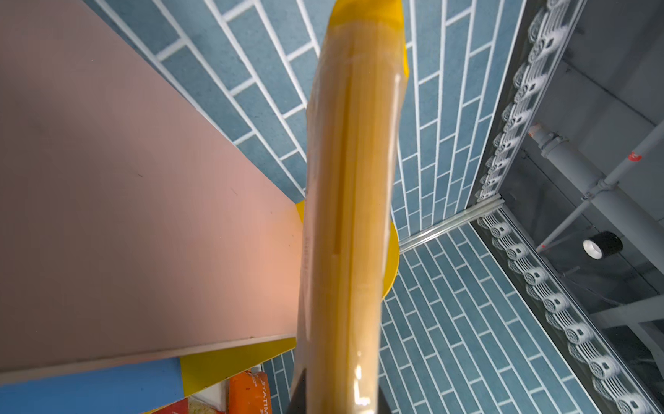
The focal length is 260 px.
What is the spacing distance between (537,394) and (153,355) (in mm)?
873

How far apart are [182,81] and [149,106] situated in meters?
0.150

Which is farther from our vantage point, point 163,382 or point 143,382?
point 163,382

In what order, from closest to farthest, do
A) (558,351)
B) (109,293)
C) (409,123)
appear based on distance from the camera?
(109,293) < (409,123) < (558,351)

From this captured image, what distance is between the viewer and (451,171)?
0.646 m

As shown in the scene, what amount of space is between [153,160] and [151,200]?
0.031 m

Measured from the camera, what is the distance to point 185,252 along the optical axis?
0.152m

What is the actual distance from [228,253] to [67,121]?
0.354ft

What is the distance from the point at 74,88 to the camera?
0.136 metres

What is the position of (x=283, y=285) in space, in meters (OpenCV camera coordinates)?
(-0.048, 0.075, 0.254)

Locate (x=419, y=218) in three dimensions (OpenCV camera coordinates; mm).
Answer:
(274, 38, 803)

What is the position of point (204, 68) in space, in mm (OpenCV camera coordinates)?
(-145, -147, 309)

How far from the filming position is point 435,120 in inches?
19.20

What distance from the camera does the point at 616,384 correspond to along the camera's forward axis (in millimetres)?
568

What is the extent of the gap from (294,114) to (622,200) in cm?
244.9

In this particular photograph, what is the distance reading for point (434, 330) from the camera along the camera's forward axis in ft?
2.474

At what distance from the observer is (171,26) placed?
27.4 centimetres

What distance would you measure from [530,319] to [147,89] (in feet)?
3.016

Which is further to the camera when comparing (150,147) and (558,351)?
(558,351)

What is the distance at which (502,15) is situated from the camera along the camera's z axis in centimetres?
37.4

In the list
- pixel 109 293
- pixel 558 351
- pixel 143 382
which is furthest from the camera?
pixel 558 351

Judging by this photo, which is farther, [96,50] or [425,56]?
[425,56]

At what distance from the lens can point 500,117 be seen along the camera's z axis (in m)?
0.544
